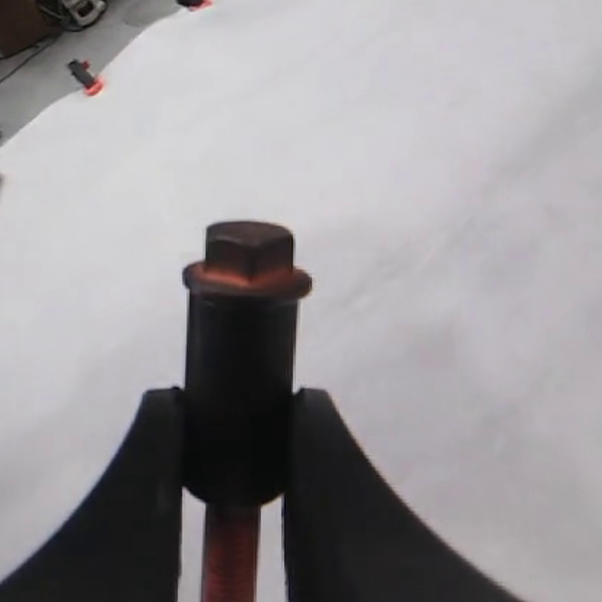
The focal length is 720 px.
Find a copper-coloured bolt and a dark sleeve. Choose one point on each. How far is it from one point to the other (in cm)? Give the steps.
Copper-coloured bolt: pixel (248, 257), depth ≈ 10.4 cm
Dark sleeve: pixel (241, 385), depth ≈ 10.6 cm
Offset in the image plane ≈ 1.9 cm
Depth offset = 10.6 − 10.4 = 0.2 cm
Straight-line distance = √(offset in the image plane² + depth offset²) = √(1.9² + 0.2²) = 1.9 cm
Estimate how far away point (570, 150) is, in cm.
39.9
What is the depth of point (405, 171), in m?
0.440
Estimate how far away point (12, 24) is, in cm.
224.8
